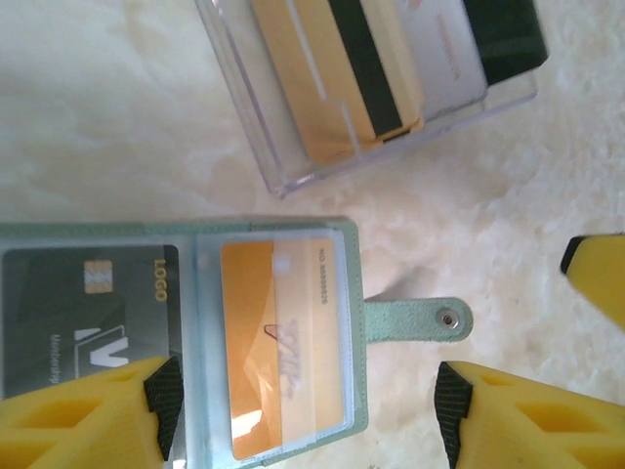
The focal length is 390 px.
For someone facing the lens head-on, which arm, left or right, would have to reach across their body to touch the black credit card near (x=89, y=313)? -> left
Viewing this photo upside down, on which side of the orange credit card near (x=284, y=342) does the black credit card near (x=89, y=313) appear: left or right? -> right
